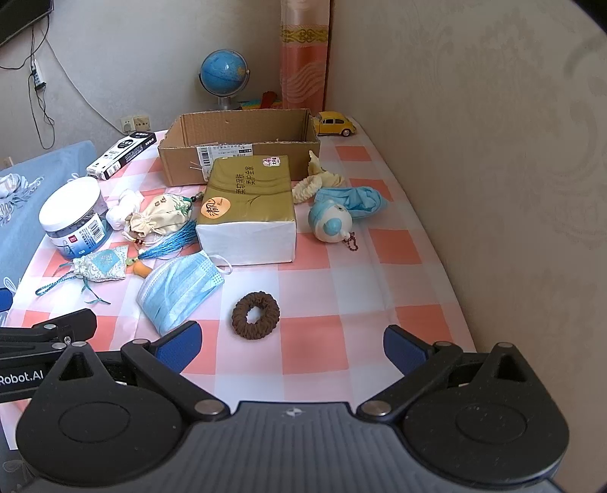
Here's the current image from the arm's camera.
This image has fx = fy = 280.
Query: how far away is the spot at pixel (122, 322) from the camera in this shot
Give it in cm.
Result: Looks like 24.3 centimeters.
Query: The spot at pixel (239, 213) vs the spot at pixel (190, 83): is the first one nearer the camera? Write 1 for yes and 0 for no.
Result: 1
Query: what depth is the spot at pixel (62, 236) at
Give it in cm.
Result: 26.2 centimeters or so.
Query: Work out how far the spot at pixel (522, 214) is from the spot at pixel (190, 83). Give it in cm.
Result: I get 140.6 centimeters.
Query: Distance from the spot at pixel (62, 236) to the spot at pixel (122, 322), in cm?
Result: Close to 14.7 centimeters.
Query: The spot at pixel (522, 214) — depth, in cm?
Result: I'd estimate 18.0 centimeters.
